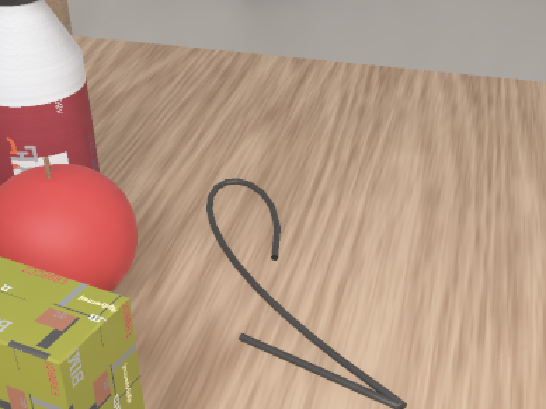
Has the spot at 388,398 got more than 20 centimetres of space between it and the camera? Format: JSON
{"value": true}

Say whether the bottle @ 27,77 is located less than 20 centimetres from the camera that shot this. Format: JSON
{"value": false}

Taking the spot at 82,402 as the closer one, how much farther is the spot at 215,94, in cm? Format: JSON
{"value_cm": 35.3}

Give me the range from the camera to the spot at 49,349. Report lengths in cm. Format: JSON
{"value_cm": 28.9}

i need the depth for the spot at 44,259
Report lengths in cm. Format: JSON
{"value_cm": 40.4}

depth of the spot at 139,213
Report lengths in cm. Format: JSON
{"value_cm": 51.9}

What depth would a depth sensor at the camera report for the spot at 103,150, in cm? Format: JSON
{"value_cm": 58.3}

